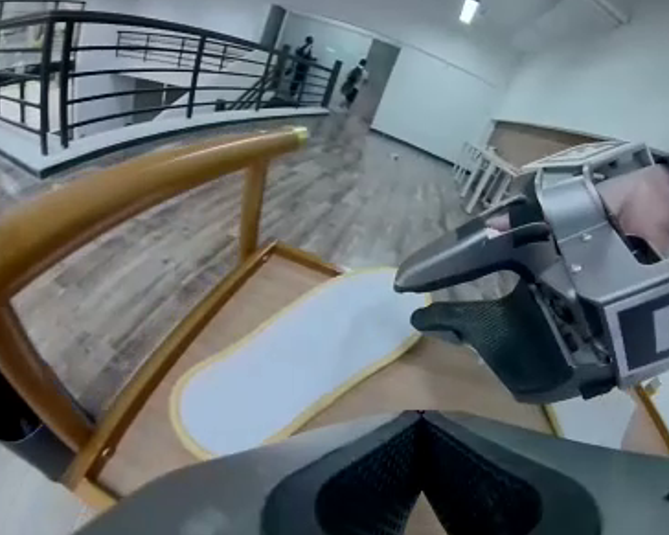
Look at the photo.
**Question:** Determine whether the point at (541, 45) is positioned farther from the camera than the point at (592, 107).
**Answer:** yes

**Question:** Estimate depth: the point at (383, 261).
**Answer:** 1.70 m

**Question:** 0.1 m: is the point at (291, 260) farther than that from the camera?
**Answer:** yes

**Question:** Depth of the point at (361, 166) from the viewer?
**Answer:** 3.34 m

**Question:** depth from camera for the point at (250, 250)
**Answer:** 0.32 m

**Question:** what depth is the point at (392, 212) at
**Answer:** 2.42 m

